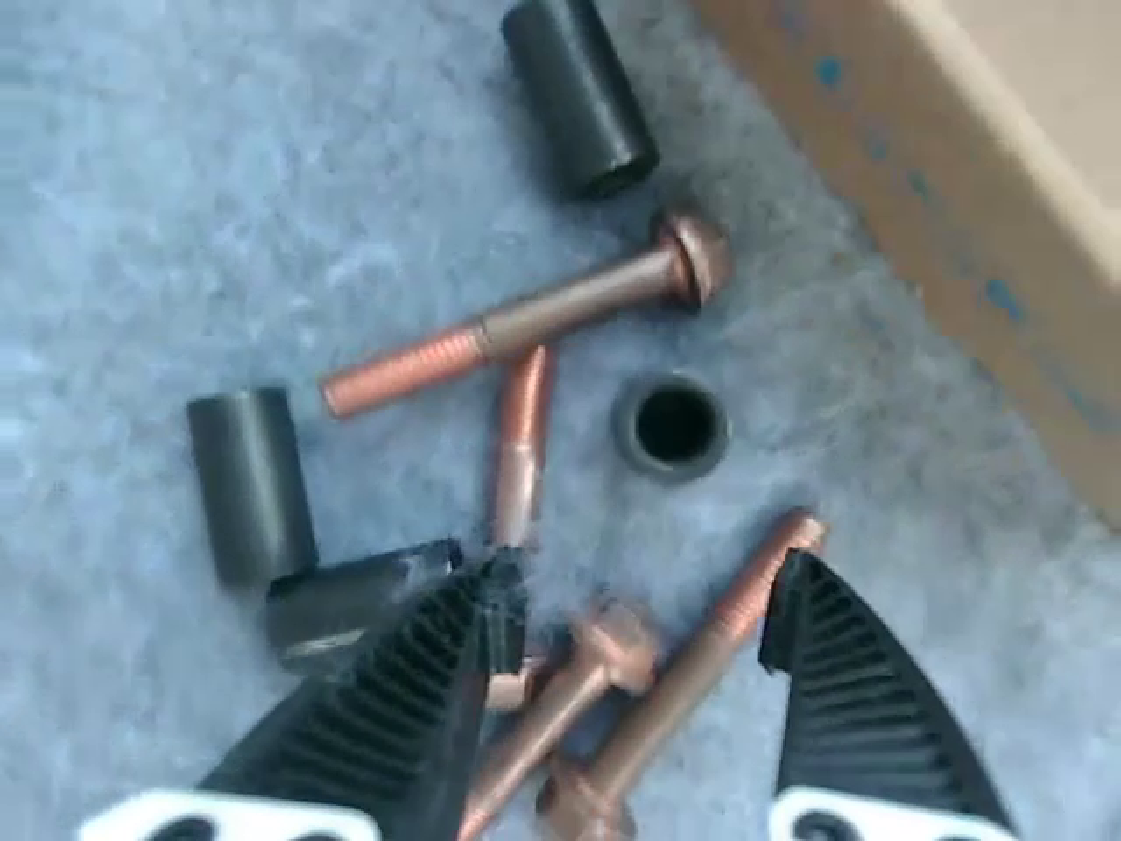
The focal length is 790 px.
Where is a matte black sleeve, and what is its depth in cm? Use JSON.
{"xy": [578, 79], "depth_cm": 13.6}
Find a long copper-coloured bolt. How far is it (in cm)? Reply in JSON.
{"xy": [528, 323], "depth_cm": 13.6}
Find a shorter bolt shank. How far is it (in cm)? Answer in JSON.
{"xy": [517, 447], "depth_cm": 14.3}
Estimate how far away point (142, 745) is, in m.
0.153
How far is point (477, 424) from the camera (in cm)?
15.1
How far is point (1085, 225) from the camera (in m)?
0.103
